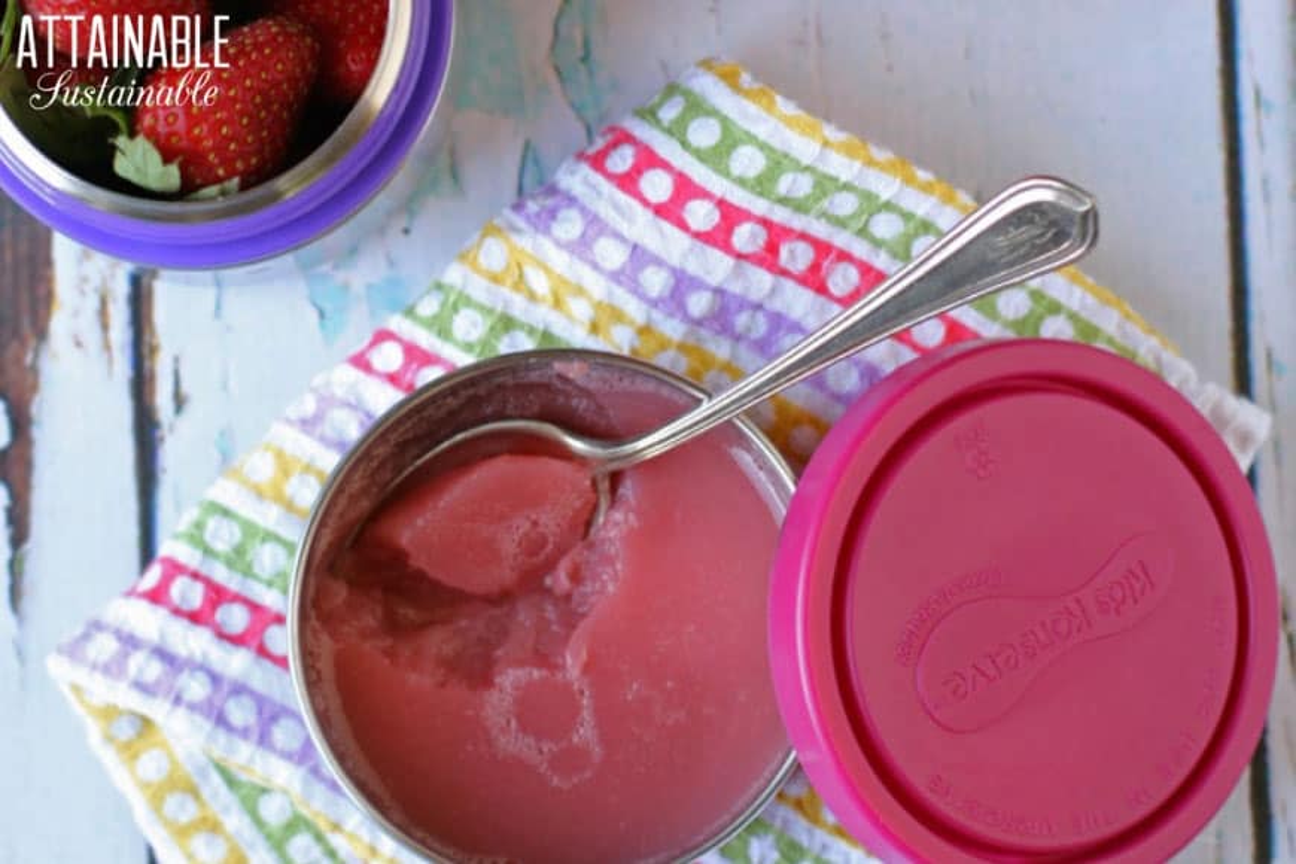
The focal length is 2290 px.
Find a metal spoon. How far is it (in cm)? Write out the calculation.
Pixel: (878, 315)
Opposite edges: (419, 469), (1092, 207)
Size in pixels = √((1092 - 419)² + (469 - 207)²) = 722 px
Physical size ≈ 13.9 cm
Depth = focal length · physical size / size in pixels = 2290 · 13.9 / 722 = 44.1 cm
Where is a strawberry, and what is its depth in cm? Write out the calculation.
Pixel: (237, 108)
Opposite edges: (179, 164), (312, 36)
Size in pixels = √((312 - 179)² + (164 - 36)²) = 185 px
Physical size ≈ 3.7 cm
Depth = focal length · physical size / size in pixels = 2290 · 3.7 / 185 = 45.8 cm
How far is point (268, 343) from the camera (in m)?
0.515
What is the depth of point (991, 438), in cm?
43.9
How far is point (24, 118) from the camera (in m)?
0.455
